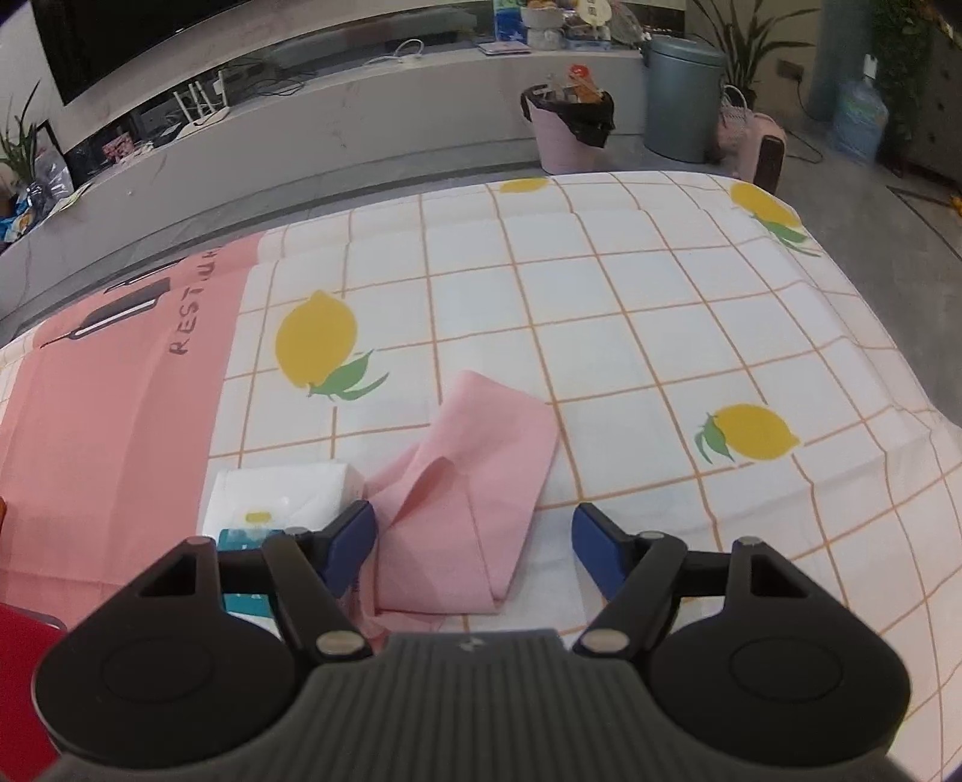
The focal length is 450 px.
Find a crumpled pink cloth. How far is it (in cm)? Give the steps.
Position in the image: (469, 481)
Endpoints: (375, 477), (530, 529)
Span in the image = √((530 - 375)² + (529 - 477)²) = 163 px
Actual span ≈ 6.1 cm
Depth = focal length · actual span / span in the image = 450 · 6.1 / 163 = 16.8 cm
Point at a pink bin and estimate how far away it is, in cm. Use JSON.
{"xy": [565, 132], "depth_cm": 94.9}
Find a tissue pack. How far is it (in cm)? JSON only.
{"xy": [282, 492], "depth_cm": 12.9}
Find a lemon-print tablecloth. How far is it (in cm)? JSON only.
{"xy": [632, 313], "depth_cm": 20.9}
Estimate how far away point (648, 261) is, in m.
0.23
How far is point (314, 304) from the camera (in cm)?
23.4
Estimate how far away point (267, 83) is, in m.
1.14
